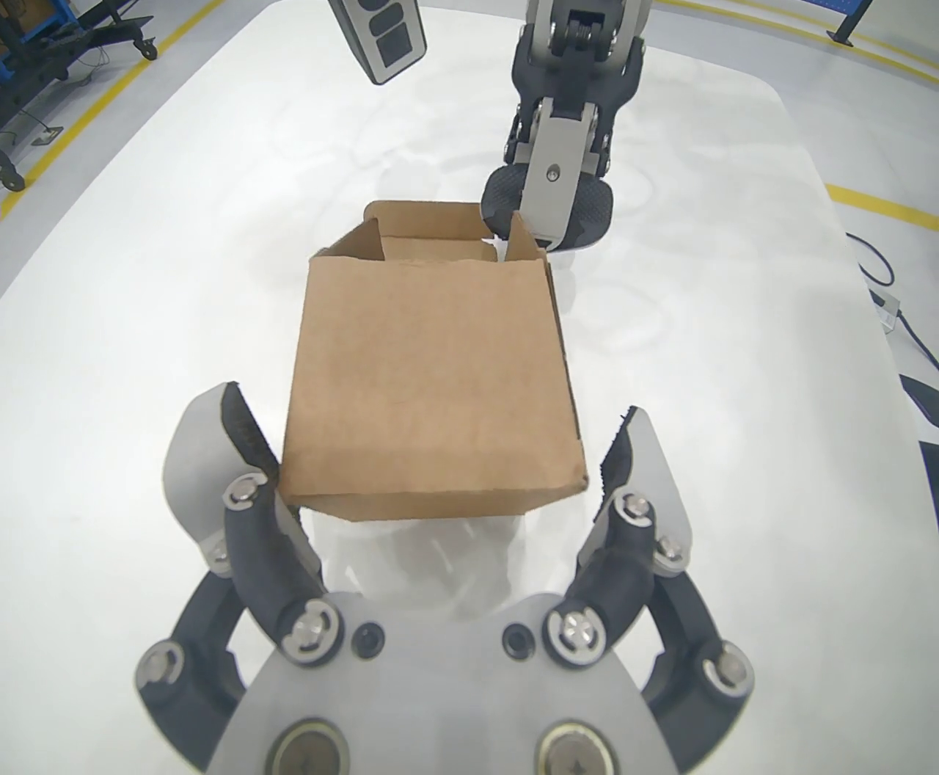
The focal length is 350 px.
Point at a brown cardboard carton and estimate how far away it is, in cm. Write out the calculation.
Position in the image: (433, 366)
Edges: (295, 363), (565, 354)
Apparent size = sqrt((565 - 295)**2 + (363 - 354)**2) = 270 px
Actual size ~ 8.2 cm
Distance from the camera = focal length * actual size / apparent size = 350 * 8.2 / 270 = 10.6 cm
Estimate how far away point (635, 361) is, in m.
0.200
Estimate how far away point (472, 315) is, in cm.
11.3
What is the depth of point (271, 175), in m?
0.251
